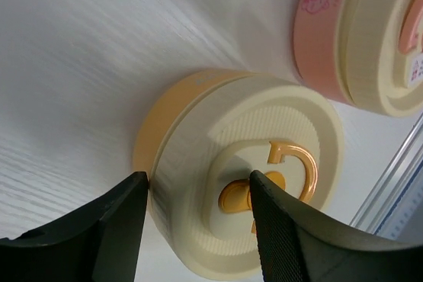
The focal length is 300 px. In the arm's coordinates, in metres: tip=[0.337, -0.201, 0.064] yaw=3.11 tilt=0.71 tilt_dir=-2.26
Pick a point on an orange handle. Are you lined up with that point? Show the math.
Orange handle: at (312, 170)
Going straight down, the gripper lands at: (196, 179)
Gap right in the picture ≈ 0.065 m
Gap up in the picture ≈ -0.004 m
Picture right, in the arm's axes = (cos(yaw), sin(yaw)) = (cos(3.11), sin(3.11)) = (-1.000, 0.032)
Picture up, in the arm's axes = (-sin(yaw), cos(yaw)) = (-0.032, -1.000)
Move = gap right × picture right + gap up × picture up = 0.065 × (-1.000, 0.032) + (-0.004) × (-0.032, -1.000) = (-0.065, 0.006) m
New position = tip + move = (0.337, -0.201) + (-0.065, 0.006) = (0.272, -0.195) m
Distance to move = √((-0.065)² + 0.006²) = 0.065 m
Lined up (within 0.02 m)? 0.065 ≥ 0.02, so no
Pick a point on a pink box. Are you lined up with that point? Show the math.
Pink box: at (343, 33)
Going straight down, the gripper lands at: (196, 179)
Gap right in the picture ≈ 0.103 m
Gap up in the picture ≈ 0.068 m
Picture right, in the arm's axes = (cos(yaw), sin(yaw)) = (cos(3.11), sin(3.11)) = (-1.000, 0.032)
Picture up, in the arm's axes = (-sin(yaw), cos(yaw)) = (-0.032, -1.000)
Move = gap right × picture right + gap up × picture up = 0.103 × (-1.000, 0.032) + 0.068 × (-0.032, -1.000) = (-0.105, -0.065) m
New position = tip + move = (0.337, -0.201) + (-0.105, -0.065) = (0.232, -0.266) m
Distance to move = √((-0.105)² + (-0.065)²) = 0.123 m
Lined up (within 0.02 m)? 0.123 ≥ 0.02, so no
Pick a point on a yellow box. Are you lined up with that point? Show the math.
Yellow box: at (198, 141)
Going straight down, the gripper lands at: (196, 179)
Gap right in the picture ≈ -0.008 m
Gap up in the picture ≈ 0.026 m
Picture right, in the arm's axes = (cos(yaw), sin(yaw)) = (cos(3.11), sin(3.11)) = (-1.000, 0.032)
Picture up, in the arm's axes = (-sin(yaw), cos(yaw)) = (-0.032, -1.000)
Move = gap right × picture right + gap up × picture up = -0.008 × (-1.000, 0.032) + 0.026 × (-0.032, -1.000) = (0.007, -0.026) m
New position = tip + move = (0.337, -0.201) + (0.007, -0.026) = (0.344, -0.227) m
Distance to move = √(0.007² + (-0.026)²) = 0.027 m
Lined up (within 0.02 m)? 0.027 ≥ 0.02, so no
